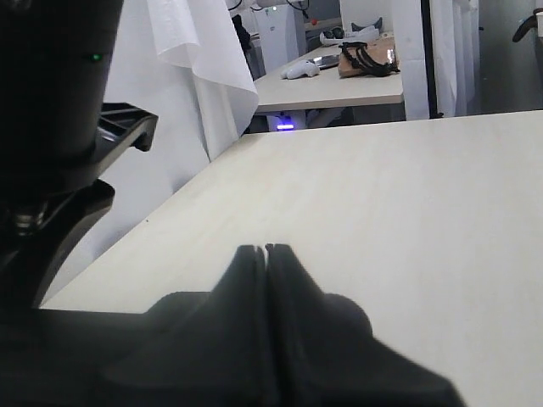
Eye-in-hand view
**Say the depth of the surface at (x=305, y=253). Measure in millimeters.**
About 530 millimeters.

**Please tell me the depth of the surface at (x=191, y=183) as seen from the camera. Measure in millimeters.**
About 834 millimeters.

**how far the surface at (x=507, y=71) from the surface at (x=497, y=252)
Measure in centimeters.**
About 201.3 centimeters.

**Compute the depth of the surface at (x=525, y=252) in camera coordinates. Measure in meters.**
About 0.446 meters.

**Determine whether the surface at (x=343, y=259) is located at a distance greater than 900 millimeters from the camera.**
Nope.

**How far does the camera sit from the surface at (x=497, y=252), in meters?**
About 0.455 meters.

